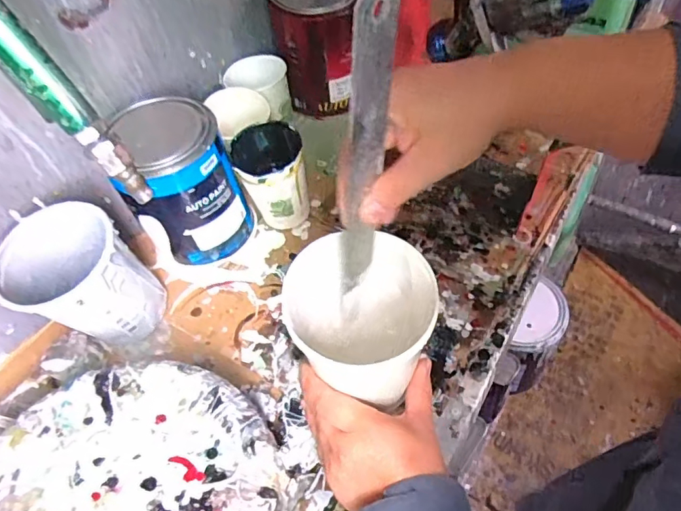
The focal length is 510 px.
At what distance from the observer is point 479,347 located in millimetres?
458

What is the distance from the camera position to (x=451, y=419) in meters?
0.426

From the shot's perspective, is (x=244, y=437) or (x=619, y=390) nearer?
(x=244, y=437)

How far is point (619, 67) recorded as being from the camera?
0.980 ft

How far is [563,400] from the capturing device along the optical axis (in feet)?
4.213

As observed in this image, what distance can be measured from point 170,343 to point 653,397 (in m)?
1.306

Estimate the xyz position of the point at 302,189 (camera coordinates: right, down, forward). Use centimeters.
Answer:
(-3.7, -6.7, 53.8)

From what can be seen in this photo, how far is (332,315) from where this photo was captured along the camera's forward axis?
1.360 feet

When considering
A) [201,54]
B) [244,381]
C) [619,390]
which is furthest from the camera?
[619,390]

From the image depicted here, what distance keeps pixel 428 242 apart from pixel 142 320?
0.288 m

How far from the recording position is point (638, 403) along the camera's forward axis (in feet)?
4.204

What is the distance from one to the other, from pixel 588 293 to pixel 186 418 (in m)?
1.351

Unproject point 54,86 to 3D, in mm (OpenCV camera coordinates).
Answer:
(-133, -78, 261)

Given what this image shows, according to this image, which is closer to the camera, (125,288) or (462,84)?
(462,84)

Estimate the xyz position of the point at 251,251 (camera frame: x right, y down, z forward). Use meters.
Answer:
(-0.093, -0.003, 0.560)

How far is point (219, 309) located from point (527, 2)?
38.3 cm

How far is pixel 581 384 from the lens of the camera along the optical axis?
130.4 cm

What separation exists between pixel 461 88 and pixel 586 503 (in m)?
0.299

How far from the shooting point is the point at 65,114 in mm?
267

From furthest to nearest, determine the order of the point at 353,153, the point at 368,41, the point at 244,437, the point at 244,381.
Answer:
the point at 244,381, the point at 244,437, the point at 353,153, the point at 368,41

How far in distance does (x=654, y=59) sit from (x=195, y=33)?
45.6 centimetres

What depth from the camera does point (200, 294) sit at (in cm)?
53.1

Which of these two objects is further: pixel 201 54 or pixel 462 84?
pixel 201 54
